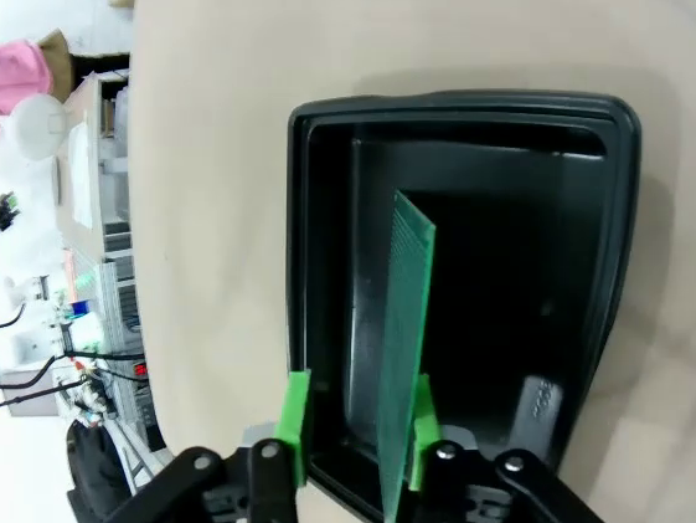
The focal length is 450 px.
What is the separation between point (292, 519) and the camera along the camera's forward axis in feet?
0.26

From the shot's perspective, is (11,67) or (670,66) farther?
(11,67)

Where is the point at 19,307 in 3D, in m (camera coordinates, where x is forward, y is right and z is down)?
(1.789, -1.651, 0.213)

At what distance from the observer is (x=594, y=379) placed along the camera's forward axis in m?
0.14

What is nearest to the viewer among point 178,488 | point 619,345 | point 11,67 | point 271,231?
point 178,488

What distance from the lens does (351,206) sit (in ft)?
0.68

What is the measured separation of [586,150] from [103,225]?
4.520 ft

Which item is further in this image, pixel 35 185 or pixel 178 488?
pixel 35 185

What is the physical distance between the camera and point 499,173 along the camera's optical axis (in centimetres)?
15.3

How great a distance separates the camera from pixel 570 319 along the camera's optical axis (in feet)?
0.46

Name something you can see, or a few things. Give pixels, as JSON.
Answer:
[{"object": "green board", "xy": [408, 316]}]

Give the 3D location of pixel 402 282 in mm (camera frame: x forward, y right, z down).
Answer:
(158, 20, 8)

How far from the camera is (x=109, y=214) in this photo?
133.1 cm

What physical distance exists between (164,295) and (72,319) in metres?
1.23

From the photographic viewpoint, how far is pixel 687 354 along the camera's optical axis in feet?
0.36

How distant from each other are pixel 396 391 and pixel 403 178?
8.8cm

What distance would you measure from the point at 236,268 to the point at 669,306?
0.850 ft

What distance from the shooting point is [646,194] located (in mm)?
116
